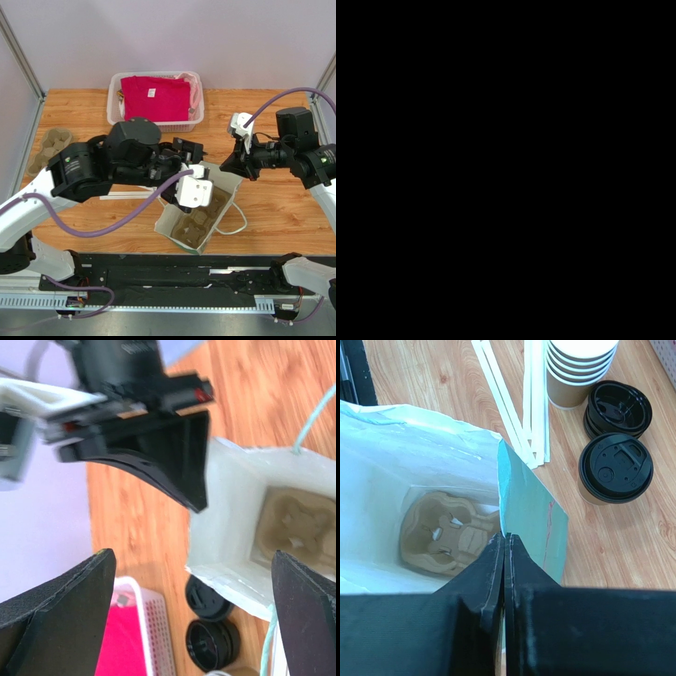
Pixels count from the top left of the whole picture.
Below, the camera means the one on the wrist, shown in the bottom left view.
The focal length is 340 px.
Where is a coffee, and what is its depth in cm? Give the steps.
Position in the image: (205, 596)
Edge pixels: (185, 588), (225, 618)
Size in the image = sqrt((225 - 185)**2 + (618 - 588)**2) = 50 px
Physical size ~ 7.8 cm
Depth = focal length * physical size / size in the image = 340 * 7.8 / 50 = 53.0 cm
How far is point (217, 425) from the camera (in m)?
0.659
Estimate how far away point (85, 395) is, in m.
0.179
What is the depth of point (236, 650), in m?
0.554
